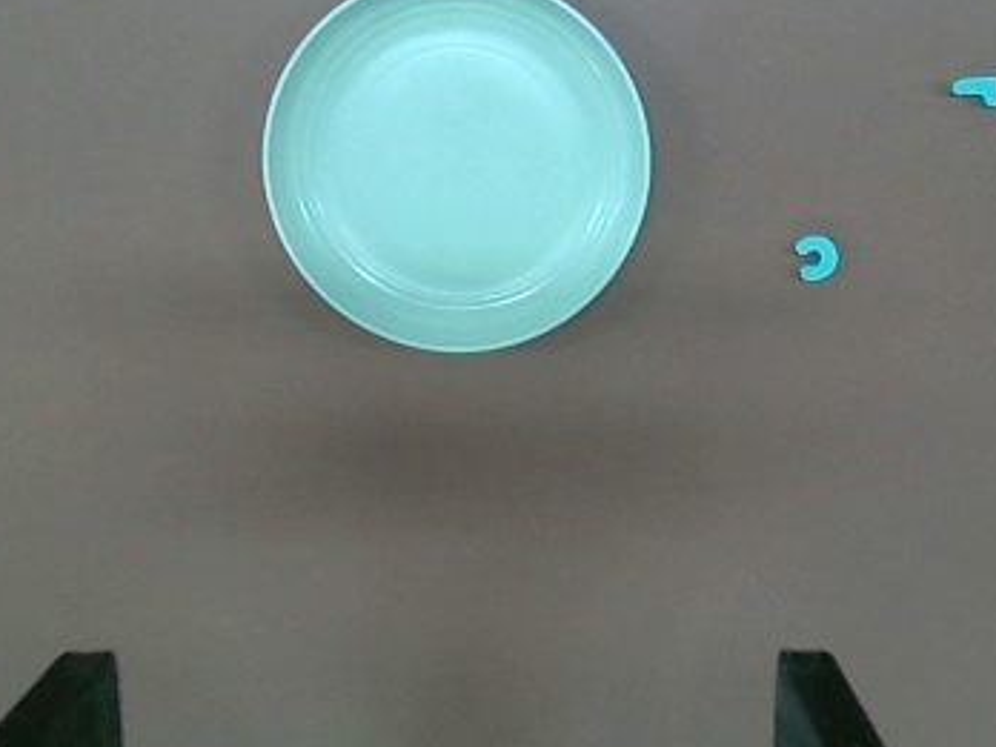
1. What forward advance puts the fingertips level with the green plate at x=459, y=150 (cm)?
43.0 cm ahead.
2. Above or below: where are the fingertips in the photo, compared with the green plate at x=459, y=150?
The fingertips appear below the green plate at x=459, y=150 in the photo.
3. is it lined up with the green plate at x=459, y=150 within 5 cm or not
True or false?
False
